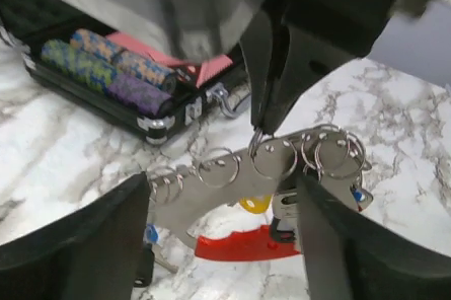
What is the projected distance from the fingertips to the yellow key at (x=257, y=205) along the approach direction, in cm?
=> Roughly 3.8cm.
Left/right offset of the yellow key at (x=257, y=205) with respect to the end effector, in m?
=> 0.018m right, approximately.
